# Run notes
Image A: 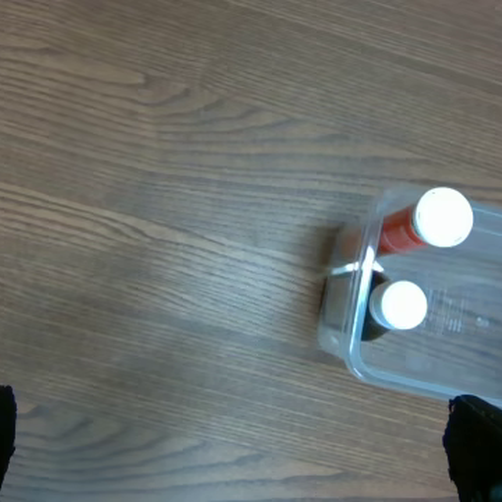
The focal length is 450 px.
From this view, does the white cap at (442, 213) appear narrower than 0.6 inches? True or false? False.
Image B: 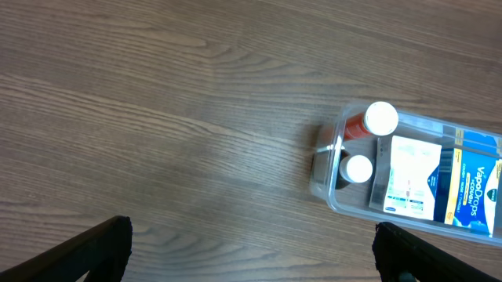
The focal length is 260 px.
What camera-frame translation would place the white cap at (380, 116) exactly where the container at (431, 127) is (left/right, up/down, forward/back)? Right by 4.1 inches / down by 0.3 inches / forward by 2.9 inches.
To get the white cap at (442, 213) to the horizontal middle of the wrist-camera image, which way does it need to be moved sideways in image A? Left.
